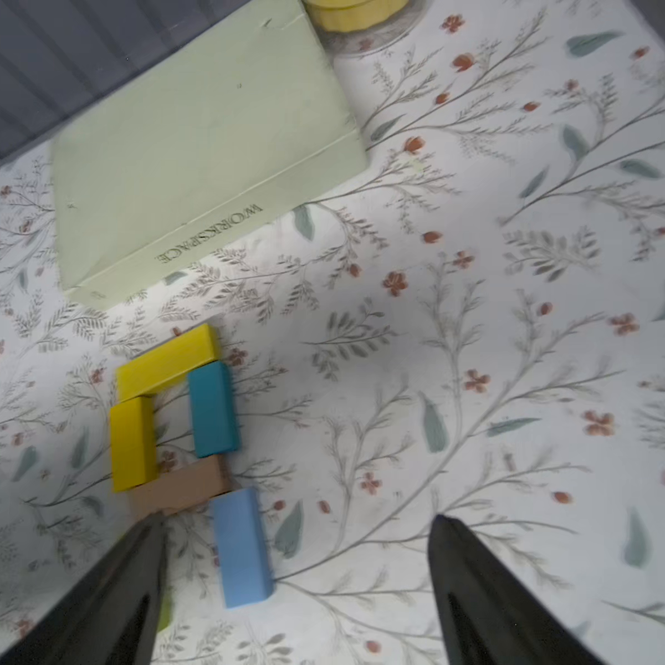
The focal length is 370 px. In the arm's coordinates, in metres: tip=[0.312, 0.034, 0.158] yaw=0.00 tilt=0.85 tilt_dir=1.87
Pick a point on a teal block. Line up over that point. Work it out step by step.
Teal block: pixel (214, 411)
Going straight down, the gripper lands at: (384, 498)
Gap right in the picture ≈ -0.115 m
Gap up in the picture ≈ 0.052 m
Picture right, in the arm's axes = (cos(yaw), sin(yaw)) = (cos(0.00), sin(0.00)) = (1.000, 0.000)
Picture up, in the arm's axes = (-sin(yaw), cos(yaw)) = (0.000, 1.000)
Move = gap right × picture right + gap up × picture up = -0.115 × (1.000, 0.000) + 0.052 × (0.000, 1.000) = (-0.115, 0.052) m
Goal = tip + move = (0.312, 0.034) + (-0.115, 0.052) = (0.197, 0.086) m
Length of the move = √((-0.115)² + 0.052²) = 0.126 m
Lined up before moving (within 0.02 m)? 0.126 ≥ 0.02, so no
